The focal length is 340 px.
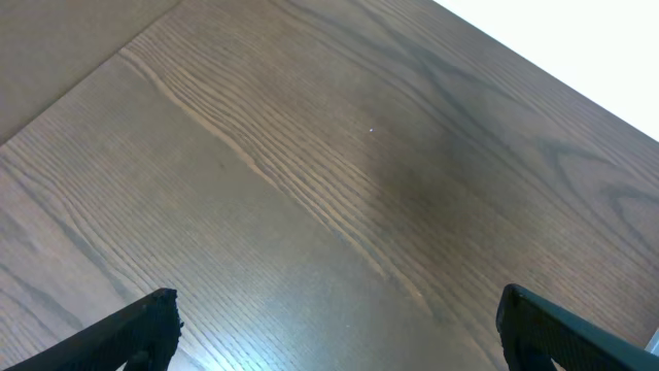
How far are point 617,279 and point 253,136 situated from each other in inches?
17.59

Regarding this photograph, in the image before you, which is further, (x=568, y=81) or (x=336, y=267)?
(x=568, y=81)

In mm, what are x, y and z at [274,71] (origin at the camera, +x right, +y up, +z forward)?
(-75, 150, 438)

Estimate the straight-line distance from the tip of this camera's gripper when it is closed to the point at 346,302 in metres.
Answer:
0.276

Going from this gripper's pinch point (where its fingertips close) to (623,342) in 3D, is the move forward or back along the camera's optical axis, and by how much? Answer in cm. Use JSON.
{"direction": "back", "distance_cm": 3.2}

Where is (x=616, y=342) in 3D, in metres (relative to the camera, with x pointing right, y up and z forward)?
(0.054, -0.030, 0.063)

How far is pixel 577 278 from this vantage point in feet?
1.205

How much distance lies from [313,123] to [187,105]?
0.528 ft

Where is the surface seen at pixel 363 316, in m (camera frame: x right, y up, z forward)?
(0.034, -0.138, 0.352)

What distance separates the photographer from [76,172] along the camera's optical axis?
39.2 centimetres

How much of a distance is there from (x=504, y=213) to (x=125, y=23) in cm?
55.5

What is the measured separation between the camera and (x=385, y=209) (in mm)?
386

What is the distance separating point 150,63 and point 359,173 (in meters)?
0.313

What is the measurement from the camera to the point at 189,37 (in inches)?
17.79

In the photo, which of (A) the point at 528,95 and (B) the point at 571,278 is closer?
(B) the point at 571,278

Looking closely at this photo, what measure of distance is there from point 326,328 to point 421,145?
0.778 ft

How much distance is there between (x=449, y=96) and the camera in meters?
0.432

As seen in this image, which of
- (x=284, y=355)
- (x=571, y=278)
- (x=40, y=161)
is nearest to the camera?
(x=284, y=355)

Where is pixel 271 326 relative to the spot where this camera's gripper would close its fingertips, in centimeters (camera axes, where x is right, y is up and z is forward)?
(-6.2, -11.2, 25.2)

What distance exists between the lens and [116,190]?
38.7 centimetres

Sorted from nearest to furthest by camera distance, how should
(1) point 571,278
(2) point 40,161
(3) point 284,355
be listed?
1. (3) point 284,355
2. (1) point 571,278
3. (2) point 40,161

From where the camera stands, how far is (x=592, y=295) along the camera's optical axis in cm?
36.2

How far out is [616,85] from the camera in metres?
0.393

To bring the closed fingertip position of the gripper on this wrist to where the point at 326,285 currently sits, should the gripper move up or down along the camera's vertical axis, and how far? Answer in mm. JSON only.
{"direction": "down", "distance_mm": 74}

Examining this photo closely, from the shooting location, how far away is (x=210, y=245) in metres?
0.371

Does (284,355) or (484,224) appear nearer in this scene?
(284,355)

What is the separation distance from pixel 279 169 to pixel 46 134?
0.291m
